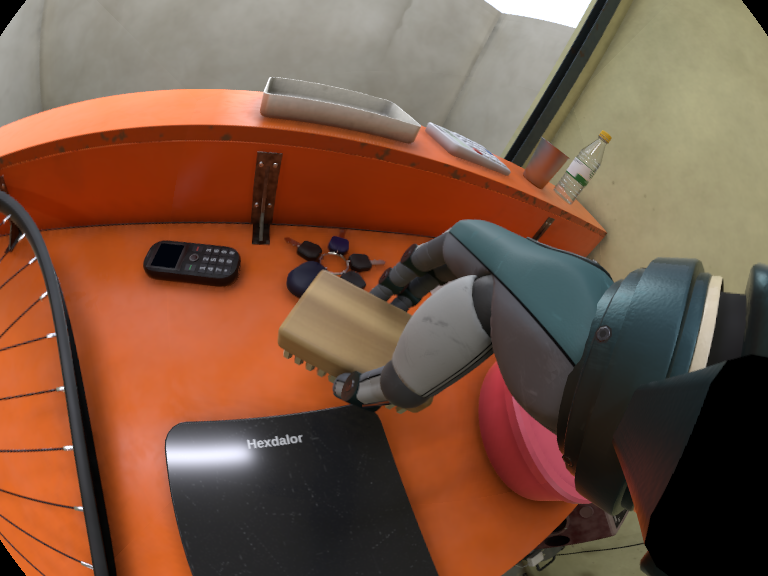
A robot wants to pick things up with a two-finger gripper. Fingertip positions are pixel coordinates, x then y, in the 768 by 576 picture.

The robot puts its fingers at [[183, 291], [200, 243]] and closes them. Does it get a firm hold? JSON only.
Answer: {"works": true}

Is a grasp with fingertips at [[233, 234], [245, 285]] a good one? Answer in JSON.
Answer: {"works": false, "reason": "slips"}

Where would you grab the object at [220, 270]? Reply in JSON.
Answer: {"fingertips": [[180, 296], [204, 240]]}

